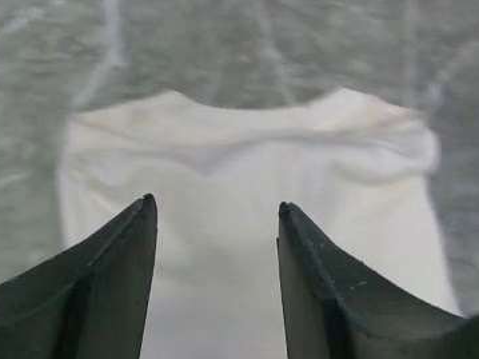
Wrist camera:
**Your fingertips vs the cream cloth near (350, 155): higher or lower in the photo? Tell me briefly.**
In the photo, the fingertips appear lower than the cream cloth near (350, 155).

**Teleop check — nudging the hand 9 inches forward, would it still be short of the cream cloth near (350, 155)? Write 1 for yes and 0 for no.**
0

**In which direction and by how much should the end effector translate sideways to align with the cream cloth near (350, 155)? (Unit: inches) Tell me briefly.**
Roughly 3.0 inches right for the cream cloth near (350, 155).

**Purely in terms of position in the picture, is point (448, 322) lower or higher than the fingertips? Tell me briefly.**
In the picture, point (448, 322) appears lower than the fingertips.

